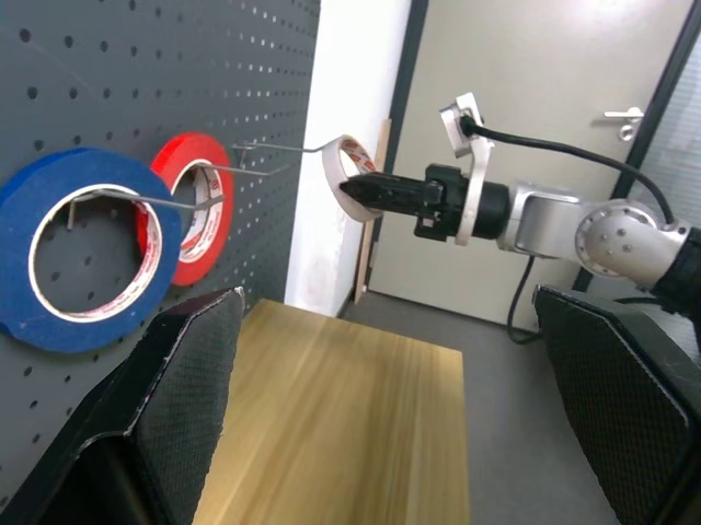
Q1. Tell me how much more distant the spot at pixel [110, 178] is than the spot at pixel [636, 479]. Measure in inches.
A1. Relative to the camera, the spot at pixel [110, 178] is deeper than the spot at pixel [636, 479] by 6.3in.

Q2. Length of the straight line joining the spot at pixel [623, 256] and the spot at pixel [595, 228]? Measure in inches.
A2. The estimated distance from the spot at pixel [595, 228] to the spot at pixel [623, 256] is 1.2in.

Q3. the depth at the spot at pixel [623, 256]? Measure in inches.
A3. Looking through the camera, the spot at pixel [623, 256] is about 12.9in away.

